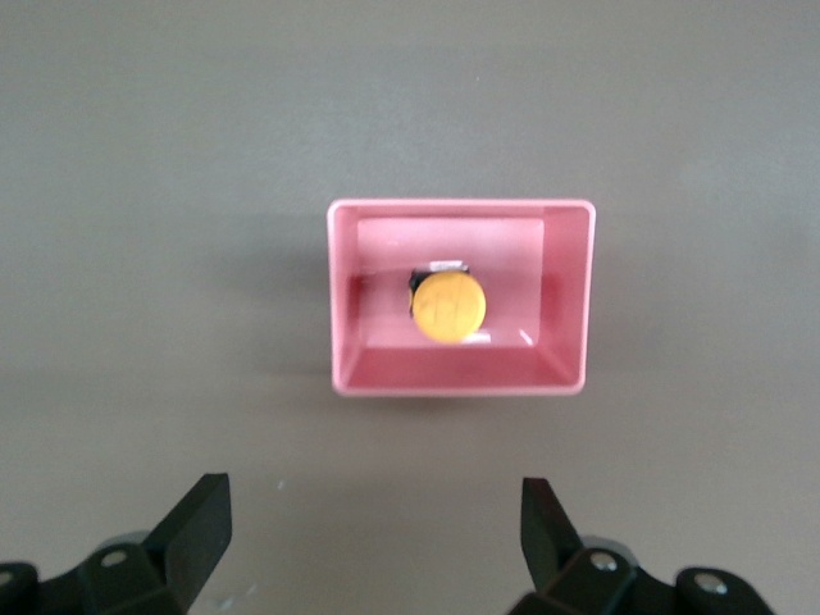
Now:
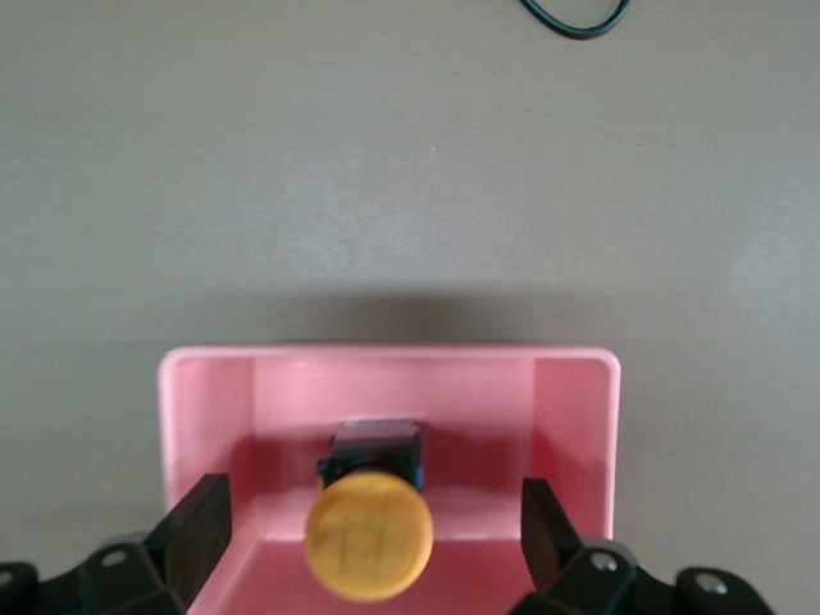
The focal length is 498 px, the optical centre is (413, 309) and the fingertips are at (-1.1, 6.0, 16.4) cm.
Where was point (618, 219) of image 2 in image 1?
[603, 128]
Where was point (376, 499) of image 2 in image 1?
[453, 284]
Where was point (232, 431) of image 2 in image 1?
[351, 268]
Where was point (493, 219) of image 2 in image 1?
[518, 128]
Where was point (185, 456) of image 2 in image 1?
[338, 271]
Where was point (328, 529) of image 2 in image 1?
[428, 299]
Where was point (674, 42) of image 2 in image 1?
out of view
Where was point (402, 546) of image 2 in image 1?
[469, 310]
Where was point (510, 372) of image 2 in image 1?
[527, 229]
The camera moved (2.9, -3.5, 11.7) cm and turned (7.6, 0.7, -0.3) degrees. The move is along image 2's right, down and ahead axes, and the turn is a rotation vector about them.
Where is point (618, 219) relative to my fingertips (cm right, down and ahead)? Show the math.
In image 1: (603, 128)
Lens distortion: small
With the camera's turn undone = (603, 128) rotated by (-7.6, -0.7, 0.3) degrees = (590, 201)
Shift in x = 590 - 618 = -28 px
Pixels from centre = 590 - 413 = 177 px
Depth = (focal length * move right - pixels from centre * move ahead) / shift = (498 * 2.9 - 177 * 11.7) / (-28) = (1444.2 - 2070.9) / (-28) = -626.7 / (-28) = 22.4 cm
Right of the camera = (x - centre x) * depth / focal length = (618 - 413) * 22.4 / 498 = 9.2 cm
Down from the camera = (y - centre y) * depth / focal length = (219 - 309) * 22.4 / 498 = -4.0 cm
From the fingertips = (right, down, depth) - fingertips = (9.2, -4.0, 22.4) - (-1.1, 6.0, 16.4) = (10.3, -10.0, 6.0) cm
Between the fingers? no
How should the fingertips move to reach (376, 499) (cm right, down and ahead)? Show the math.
In image 1: (453, 284)
Lens distortion: small
With the camera's turn undone = (453, 284) rotated by (-7.6, -0.7, 0.3) degrees = (447, 350)
Shift in y = 350 - 499 = -149 px
Pixels from centre = 350 - 309 = 41 px
Depth = (focal length * move down - pixels from centre * move ahead) / shift = (498 * (-3.5) - 41 * 11.7) / (-149) = (-1743 - 479.7) / (-149) = -2222.7 / (-149) = 14.9 cm
Right of the camera = (x - centre x) * depth / focal length = (376 - 413) * 14.9 / 498 = -1.1 cm
Down from the camera = (y - centre y) * depth / focal length = (499 - 309) * 14.9 / 498 = 5.7 cm
From the fingertips = (right, down, depth) - fingertips = (-1.1, 5.7, 14.9) - (-1.1, 6.0, 16.4) = (0.0, -0.3, -1.5) cm
Between the fingers? yes
